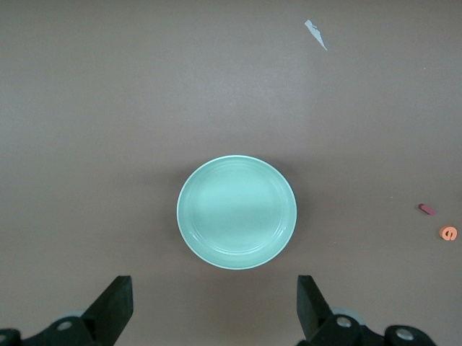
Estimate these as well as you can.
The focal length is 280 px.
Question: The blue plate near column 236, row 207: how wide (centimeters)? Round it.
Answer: 20 centimeters

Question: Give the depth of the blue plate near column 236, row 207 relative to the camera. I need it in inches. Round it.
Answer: 19 inches

